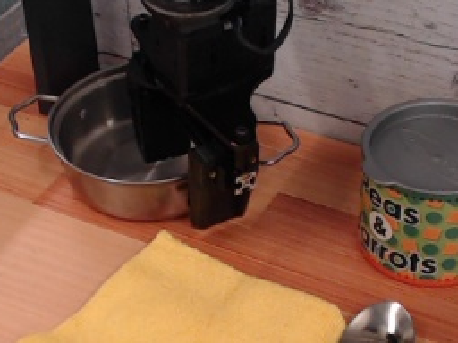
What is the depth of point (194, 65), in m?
0.455
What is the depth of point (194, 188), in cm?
48.4
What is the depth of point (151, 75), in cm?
50.5
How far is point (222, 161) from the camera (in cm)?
46.6
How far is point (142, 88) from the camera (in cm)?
50.2
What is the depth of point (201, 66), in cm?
45.8
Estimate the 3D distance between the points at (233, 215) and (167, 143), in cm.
5.6
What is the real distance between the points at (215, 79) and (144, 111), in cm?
5.8
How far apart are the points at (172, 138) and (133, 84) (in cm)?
4.0
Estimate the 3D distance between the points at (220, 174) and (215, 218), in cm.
3.7
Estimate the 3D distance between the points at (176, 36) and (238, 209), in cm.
9.4
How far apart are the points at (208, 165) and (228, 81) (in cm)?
3.9
